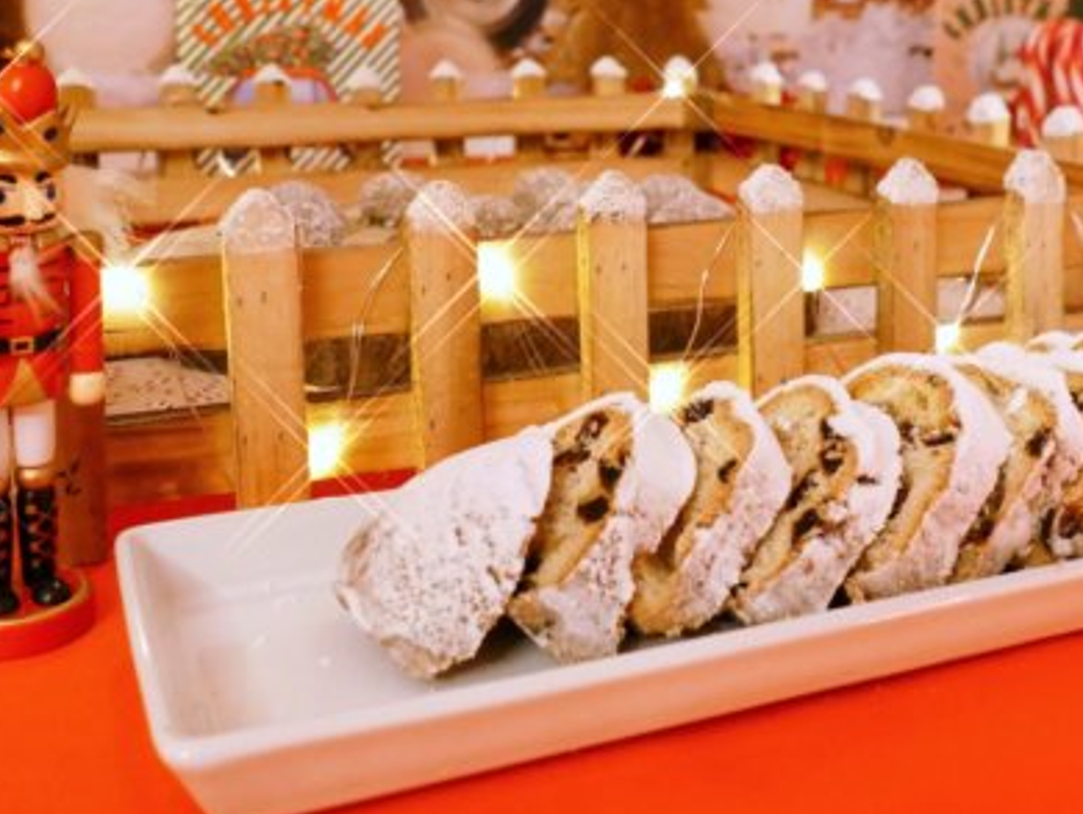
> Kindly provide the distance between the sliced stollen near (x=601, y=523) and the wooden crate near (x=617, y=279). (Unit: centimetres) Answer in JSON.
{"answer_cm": 15.6}
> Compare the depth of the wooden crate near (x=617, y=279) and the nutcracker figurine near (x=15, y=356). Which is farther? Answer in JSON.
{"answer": "wooden crate"}
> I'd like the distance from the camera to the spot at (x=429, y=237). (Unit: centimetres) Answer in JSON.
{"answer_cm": 65.5}
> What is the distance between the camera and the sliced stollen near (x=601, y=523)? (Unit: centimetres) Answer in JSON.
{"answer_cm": 54.1}
